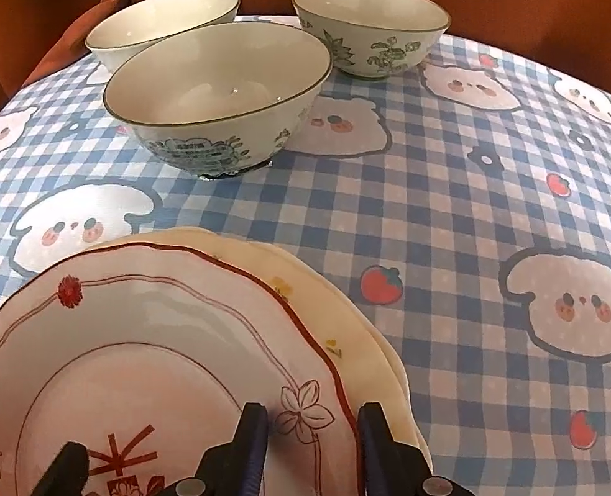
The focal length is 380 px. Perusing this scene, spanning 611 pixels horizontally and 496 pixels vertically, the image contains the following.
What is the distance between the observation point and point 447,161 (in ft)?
0.825

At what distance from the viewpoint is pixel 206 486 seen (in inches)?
2.70

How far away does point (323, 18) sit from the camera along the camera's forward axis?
0.775 ft

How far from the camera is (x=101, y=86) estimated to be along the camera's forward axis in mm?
317

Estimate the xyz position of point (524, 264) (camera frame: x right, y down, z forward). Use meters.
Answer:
(0.132, 0.005, 0.206)

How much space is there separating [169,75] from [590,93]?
1.485 ft

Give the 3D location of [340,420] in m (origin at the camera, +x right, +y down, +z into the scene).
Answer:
(0.011, 0.053, 0.109)

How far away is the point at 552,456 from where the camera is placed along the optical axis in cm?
14.2

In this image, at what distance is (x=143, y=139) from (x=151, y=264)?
7.6 centimetres

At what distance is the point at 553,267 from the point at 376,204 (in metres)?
0.120

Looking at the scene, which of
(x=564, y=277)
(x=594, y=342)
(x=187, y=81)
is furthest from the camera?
(x=187, y=81)

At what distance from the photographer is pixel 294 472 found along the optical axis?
0.107m

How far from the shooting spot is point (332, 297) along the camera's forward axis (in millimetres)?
143

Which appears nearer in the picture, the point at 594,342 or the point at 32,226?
the point at 594,342

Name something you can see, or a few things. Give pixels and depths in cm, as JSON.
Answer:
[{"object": "pink plate", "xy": [163, 341], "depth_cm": 13.3}, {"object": "cream plate", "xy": [362, 341], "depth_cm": 13.3}, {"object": "blue-and-white checked tablecloth", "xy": [498, 217], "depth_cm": 22.5}]

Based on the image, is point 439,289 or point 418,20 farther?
point 418,20

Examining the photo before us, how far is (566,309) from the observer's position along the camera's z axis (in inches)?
7.46

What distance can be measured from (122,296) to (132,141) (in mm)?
176
